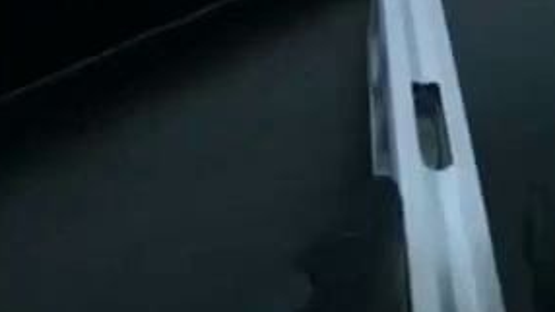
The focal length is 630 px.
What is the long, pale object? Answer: A metal-looking bar
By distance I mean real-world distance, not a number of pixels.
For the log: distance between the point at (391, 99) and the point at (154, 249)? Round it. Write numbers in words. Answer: seven centimetres
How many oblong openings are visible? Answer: There is one oblong opening.
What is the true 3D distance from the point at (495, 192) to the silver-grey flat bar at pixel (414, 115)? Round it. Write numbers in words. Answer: five centimetres
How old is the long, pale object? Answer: Can't tell from the photo
